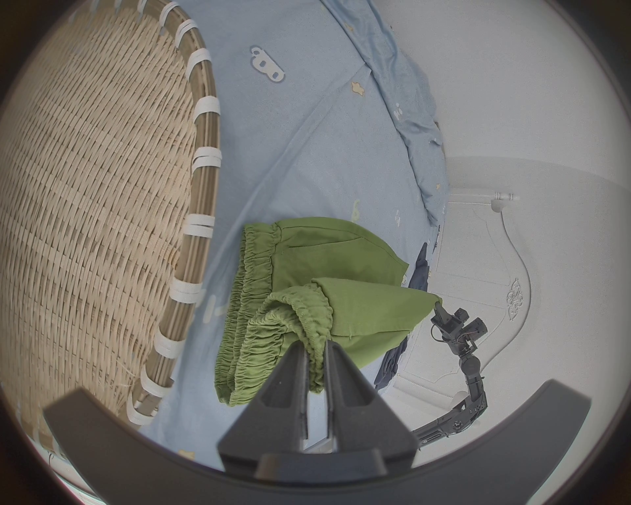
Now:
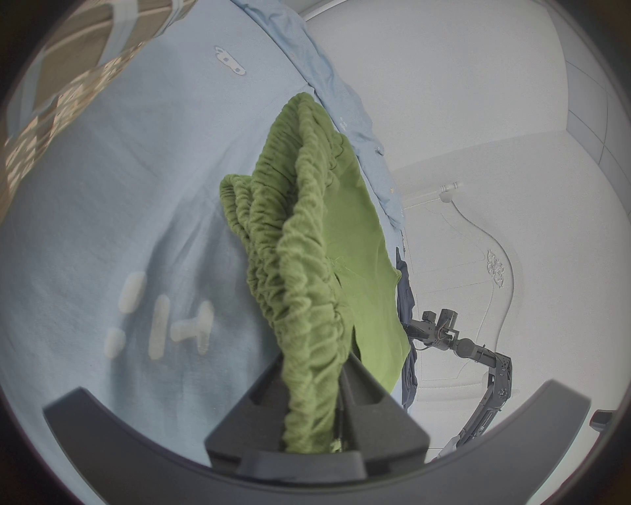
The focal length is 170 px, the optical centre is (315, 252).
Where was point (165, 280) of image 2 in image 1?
[214, 286]
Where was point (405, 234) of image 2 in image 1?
[442, 229]
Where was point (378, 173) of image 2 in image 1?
[426, 166]
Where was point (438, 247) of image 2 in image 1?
[470, 255]
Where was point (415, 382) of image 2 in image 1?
[395, 370]
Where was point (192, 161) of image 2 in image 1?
[228, 207]
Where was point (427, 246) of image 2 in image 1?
[459, 250]
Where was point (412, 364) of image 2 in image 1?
[398, 354]
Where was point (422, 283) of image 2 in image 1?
[441, 283]
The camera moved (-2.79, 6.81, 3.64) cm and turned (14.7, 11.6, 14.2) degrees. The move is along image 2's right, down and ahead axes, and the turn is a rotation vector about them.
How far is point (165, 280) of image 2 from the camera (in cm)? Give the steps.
In image 1: (214, 286)
Lens distortion: too large to triangulate
Depth ≈ 6.0 cm
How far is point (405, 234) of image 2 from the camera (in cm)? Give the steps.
In image 1: (442, 229)
Lens distortion: too large to triangulate
Depth ≈ 115.3 cm
